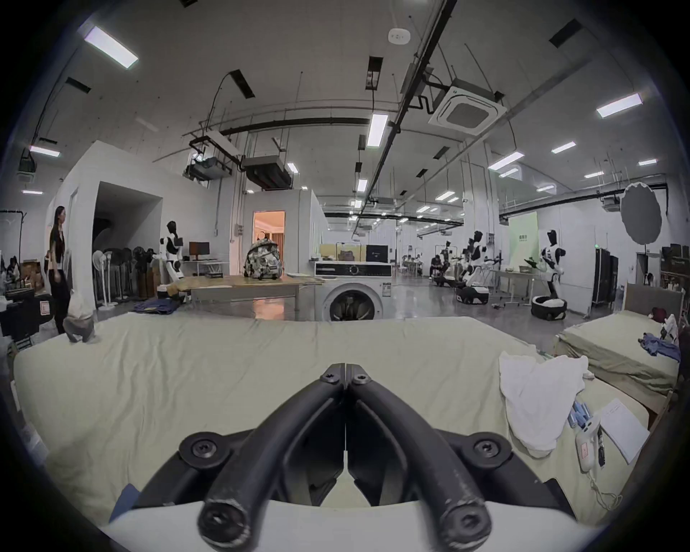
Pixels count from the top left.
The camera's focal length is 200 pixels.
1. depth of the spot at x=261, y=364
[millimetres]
Approximately 551 mm.
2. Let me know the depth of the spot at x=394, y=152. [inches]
Approximately 277 in.
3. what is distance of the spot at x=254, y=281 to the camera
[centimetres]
That's 121 cm.
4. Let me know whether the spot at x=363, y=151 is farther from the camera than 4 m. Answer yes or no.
yes
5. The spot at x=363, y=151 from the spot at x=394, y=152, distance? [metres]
About 1.23 m, straight-line.
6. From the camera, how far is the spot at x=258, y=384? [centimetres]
The depth is 45 cm.
